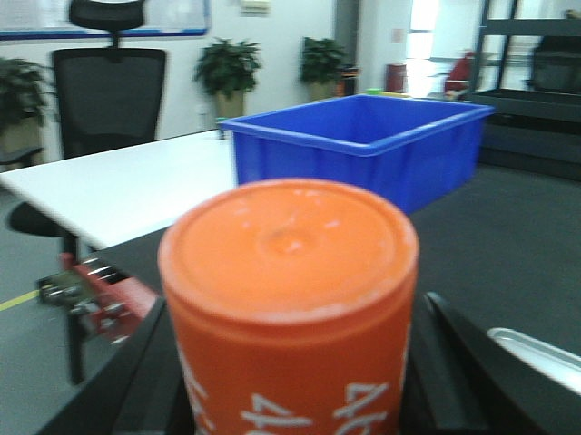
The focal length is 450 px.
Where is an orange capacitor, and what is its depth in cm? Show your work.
Location: (289, 299)
Edges: (168, 307), (411, 307)
Apparent size = 411 − 168 = 243 px
Real size ≈ 4.1 cm
Distance = focal length × real size ÷ apparent size = 450 × 4.1 ÷ 243 = 7.6 cm
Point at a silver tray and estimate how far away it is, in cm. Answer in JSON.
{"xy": [536, 352], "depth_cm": 50.5}
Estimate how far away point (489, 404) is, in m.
0.073
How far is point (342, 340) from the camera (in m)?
0.068
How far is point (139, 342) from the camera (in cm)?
9.2
